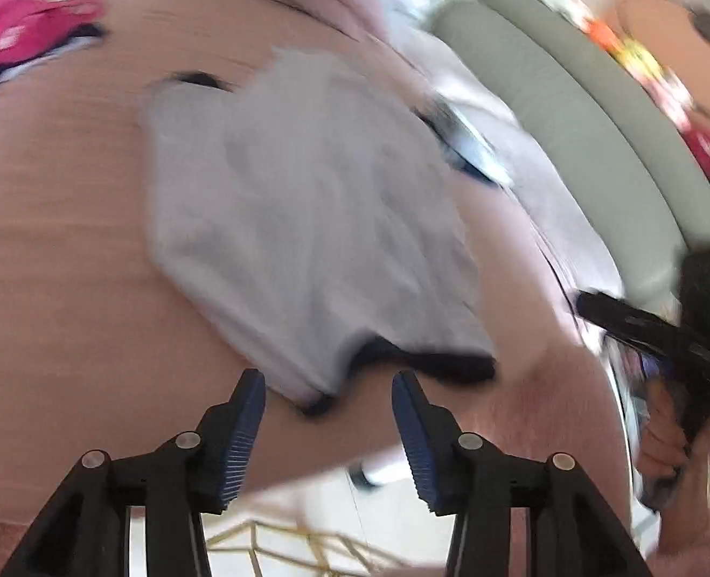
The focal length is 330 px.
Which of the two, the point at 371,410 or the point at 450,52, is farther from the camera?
the point at 450,52

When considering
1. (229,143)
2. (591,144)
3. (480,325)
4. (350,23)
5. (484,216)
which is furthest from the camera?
(591,144)

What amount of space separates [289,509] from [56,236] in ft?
2.020

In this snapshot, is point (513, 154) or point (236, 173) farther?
point (513, 154)

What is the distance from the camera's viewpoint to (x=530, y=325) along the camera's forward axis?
429 mm

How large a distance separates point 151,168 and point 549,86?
1.249 m

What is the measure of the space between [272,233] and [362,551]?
71.4 centimetres

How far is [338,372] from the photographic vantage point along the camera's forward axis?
21.2 cm

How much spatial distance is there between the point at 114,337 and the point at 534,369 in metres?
0.456

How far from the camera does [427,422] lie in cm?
8.7

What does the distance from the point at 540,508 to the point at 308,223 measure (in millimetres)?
233

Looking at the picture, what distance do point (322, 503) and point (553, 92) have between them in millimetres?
1390

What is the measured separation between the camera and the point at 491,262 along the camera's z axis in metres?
0.434

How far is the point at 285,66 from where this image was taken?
0.367 meters

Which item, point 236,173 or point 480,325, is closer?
point 236,173

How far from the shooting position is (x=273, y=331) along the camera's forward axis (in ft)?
0.650

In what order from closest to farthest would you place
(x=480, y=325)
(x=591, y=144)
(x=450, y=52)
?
(x=480, y=325) → (x=591, y=144) → (x=450, y=52)

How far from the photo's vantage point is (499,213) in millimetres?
556

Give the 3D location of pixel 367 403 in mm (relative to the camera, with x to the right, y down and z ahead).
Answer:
(9, 78, 218)

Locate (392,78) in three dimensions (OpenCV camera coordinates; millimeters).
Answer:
(91, -455, 617)

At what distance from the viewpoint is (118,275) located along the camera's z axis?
0.153 m

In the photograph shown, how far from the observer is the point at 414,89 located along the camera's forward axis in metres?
0.662

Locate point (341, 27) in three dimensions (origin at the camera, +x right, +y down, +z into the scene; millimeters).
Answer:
(-18, -637, 627)
